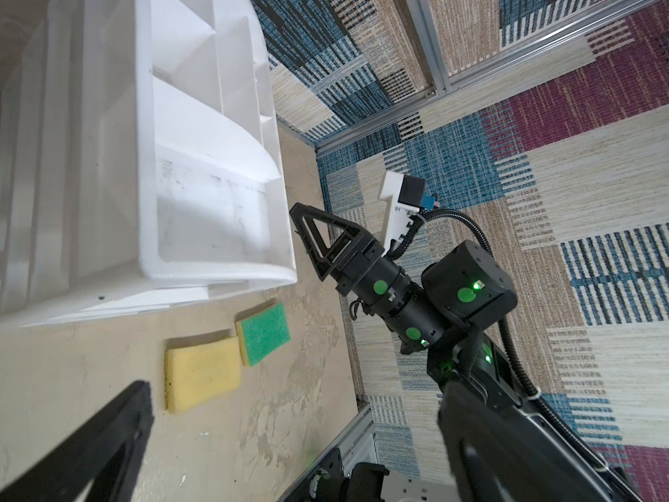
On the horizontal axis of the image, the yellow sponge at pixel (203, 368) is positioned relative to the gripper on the left.
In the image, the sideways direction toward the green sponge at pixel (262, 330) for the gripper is left.
